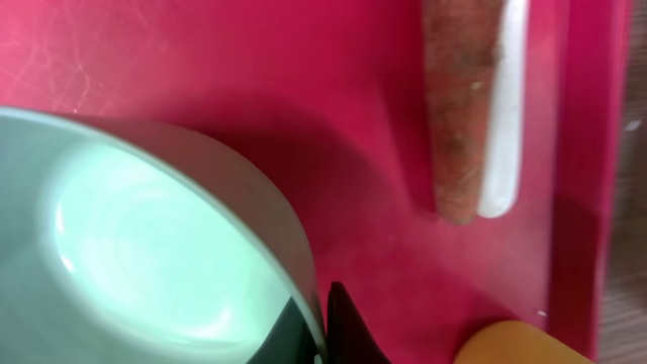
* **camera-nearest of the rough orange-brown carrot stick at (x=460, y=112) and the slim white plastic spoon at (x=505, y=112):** The rough orange-brown carrot stick.
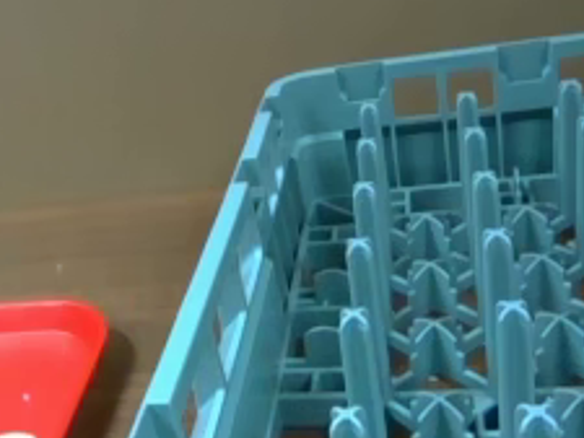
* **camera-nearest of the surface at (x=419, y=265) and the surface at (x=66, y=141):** The surface at (x=419, y=265).
